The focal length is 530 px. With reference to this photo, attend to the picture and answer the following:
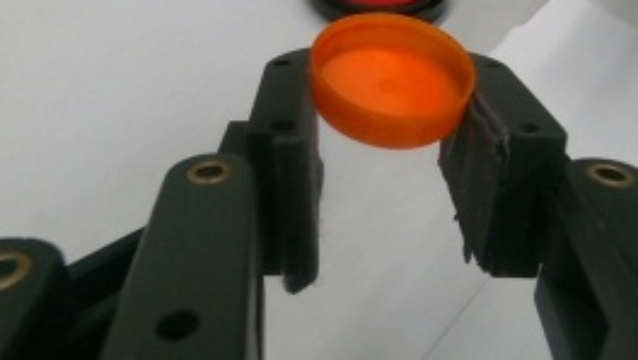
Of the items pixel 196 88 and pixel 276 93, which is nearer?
pixel 276 93

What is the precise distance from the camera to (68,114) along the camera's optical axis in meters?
0.203

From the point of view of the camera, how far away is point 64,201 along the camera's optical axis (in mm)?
184

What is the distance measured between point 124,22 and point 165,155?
7.6 cm

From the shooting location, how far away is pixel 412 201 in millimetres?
183

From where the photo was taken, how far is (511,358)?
0.156 metres

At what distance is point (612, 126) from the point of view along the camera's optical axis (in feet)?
0.655

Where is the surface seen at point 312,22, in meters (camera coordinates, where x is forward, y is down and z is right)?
(0.231, -0.070, -0.002)

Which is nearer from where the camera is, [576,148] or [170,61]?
[576,148]

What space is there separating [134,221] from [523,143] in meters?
0.143

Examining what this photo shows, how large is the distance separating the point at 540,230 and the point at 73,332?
0.059 metres

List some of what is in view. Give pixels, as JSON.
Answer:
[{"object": "orange cap", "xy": [392, 80]}]

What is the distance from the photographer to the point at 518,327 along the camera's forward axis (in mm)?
161

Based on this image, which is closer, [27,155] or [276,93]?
[276,93]

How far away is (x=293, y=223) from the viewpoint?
80mm

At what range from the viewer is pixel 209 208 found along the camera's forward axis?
6.6 cm

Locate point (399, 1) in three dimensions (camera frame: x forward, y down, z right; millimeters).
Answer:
(220, -77, 35)

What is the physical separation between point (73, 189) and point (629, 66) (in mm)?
227
